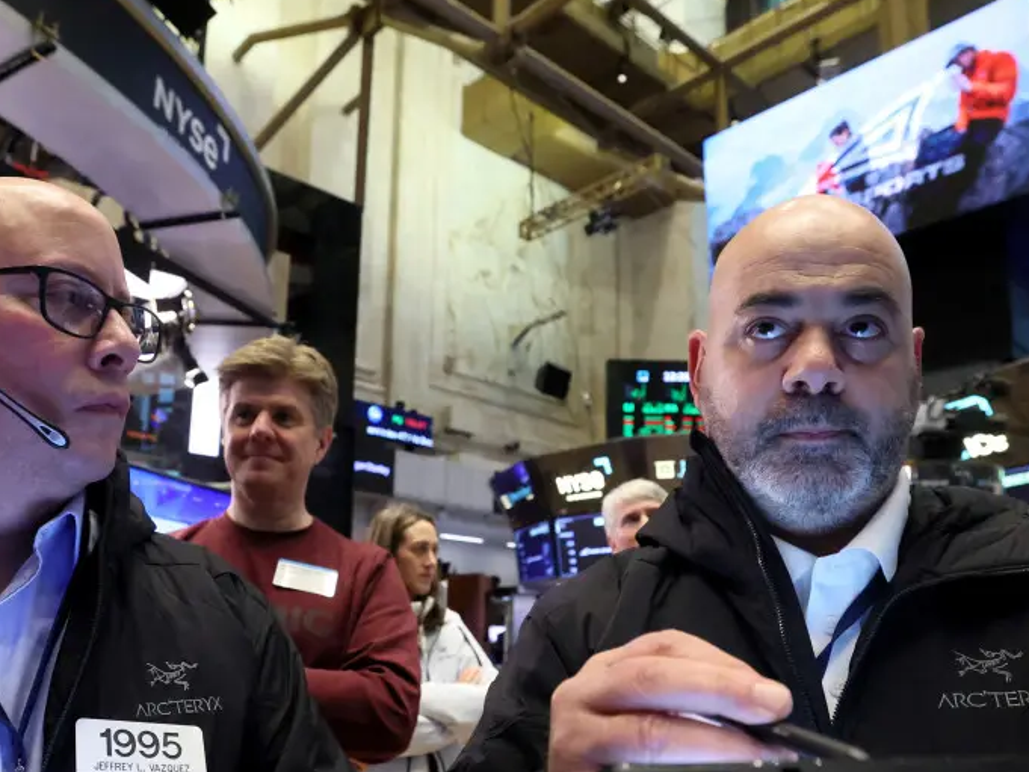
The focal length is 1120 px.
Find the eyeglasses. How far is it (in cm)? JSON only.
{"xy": [74, 304], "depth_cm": 80.2}
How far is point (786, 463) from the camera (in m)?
0.735
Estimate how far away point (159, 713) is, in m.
0.716
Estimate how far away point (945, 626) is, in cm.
67.2
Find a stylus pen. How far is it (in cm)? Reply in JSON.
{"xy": [792, 738], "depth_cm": 50.1}
